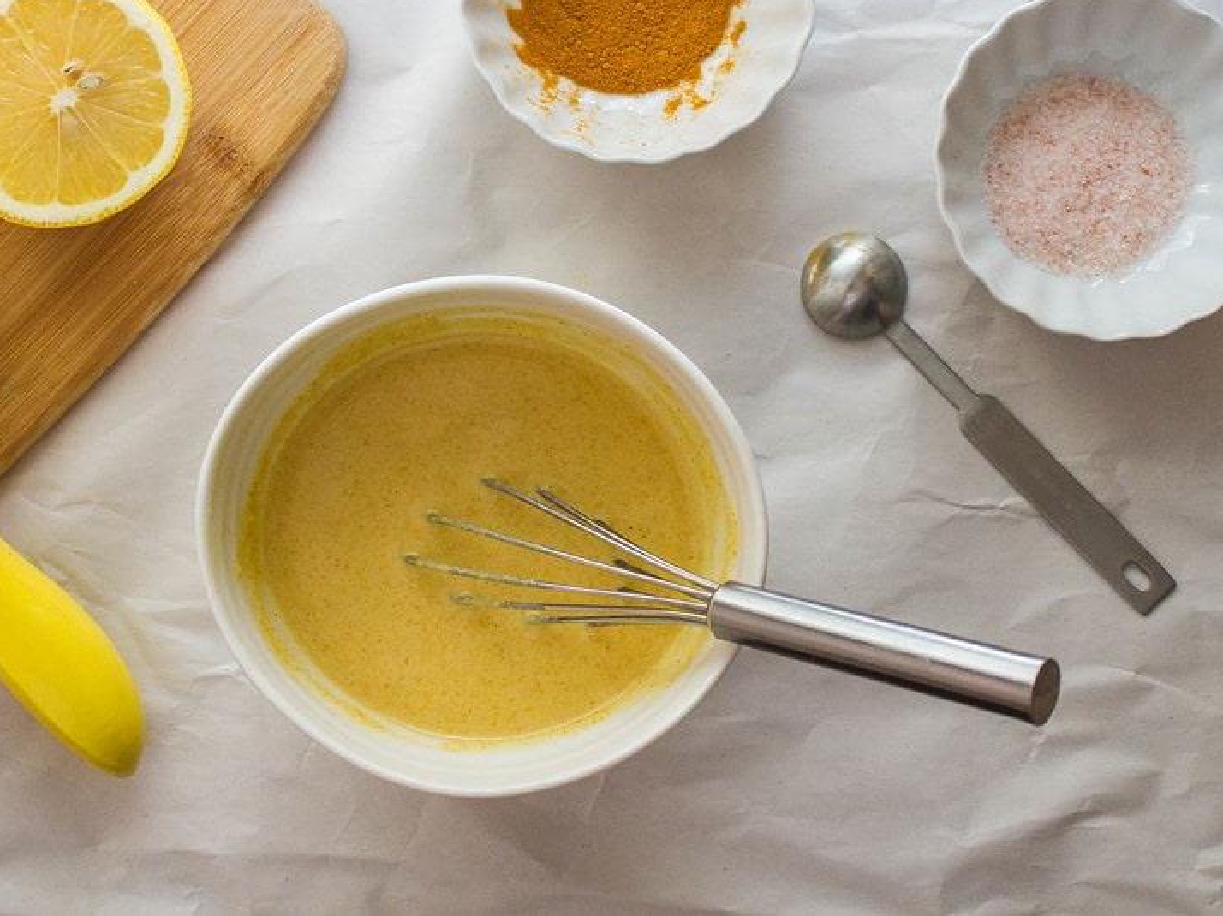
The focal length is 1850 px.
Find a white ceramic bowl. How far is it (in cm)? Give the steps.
Pixel: (398, 740)
Edges: (250, 377), (667, 728)
Size in pixels = √((667 − 250)² + (728 − 377)²) = 545 px
Actual size ≈ 12.5 cm
Distance = focal length × actual size ÷ size in pixels = 1850 × 12.5 ÷ 545 = 42.4 cm
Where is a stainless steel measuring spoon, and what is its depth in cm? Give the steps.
Pixel: (1064, 502)
Edges: (816, 247), (1160, 601)
Size in pixels = √((1160 − 816)² + (601 − 247)²) = 494 px
Actual size ≈ 12.2 cm
Distance = focal length × actual size ÷ size in pixels = 1850 × 12.2 ÷ 494 = 45.7 cm
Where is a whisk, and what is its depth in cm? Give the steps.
Pixel: (752, 615)
Edges: (405, 557), (1057, 689)
Size in pixels = √((1057 − 405)² + (689 − 557)²) = 665 px
Actual size ≈ 13.6 cm
Distance = focal length × actual size ÷ size in pixels = 1850 × 13.6 ÷ 665 = 37.8 cm
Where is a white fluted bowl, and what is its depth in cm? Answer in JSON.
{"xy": [1206, 127], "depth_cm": 45.7}
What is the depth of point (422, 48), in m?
0.473
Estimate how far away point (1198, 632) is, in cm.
46.0
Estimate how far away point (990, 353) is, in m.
0.464
